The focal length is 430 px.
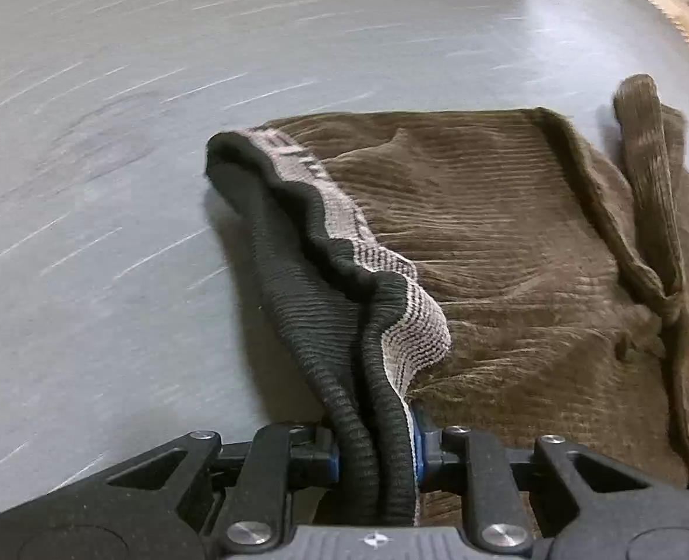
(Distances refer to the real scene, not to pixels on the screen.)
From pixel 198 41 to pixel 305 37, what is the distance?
0.110m

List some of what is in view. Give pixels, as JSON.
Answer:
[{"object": "waistband", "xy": [387, 286]}, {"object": "pants", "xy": [538, 263]}]

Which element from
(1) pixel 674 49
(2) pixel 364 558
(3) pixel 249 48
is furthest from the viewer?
(1) pixel 674 49

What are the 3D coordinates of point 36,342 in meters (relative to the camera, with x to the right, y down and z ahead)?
(-0.201, 0.037, 0.230)

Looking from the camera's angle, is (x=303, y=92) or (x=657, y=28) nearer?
(x=303, y=92)

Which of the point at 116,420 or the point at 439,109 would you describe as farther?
the point at 439,109

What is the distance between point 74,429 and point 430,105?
40.8 centimetres

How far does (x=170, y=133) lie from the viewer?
315 mm

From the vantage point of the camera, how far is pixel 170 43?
355 millimetres

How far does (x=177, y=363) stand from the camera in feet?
0.824

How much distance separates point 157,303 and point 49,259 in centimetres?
9.1

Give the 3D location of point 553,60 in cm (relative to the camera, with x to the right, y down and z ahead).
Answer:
(29.7, -32.9, 53.0)

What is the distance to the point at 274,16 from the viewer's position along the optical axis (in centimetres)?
40.5

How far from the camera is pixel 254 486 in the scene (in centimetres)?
7.6

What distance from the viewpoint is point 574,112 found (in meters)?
0.486

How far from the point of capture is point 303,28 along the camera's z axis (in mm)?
407

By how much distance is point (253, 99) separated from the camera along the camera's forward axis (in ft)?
1.148

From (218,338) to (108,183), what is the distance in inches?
5.77
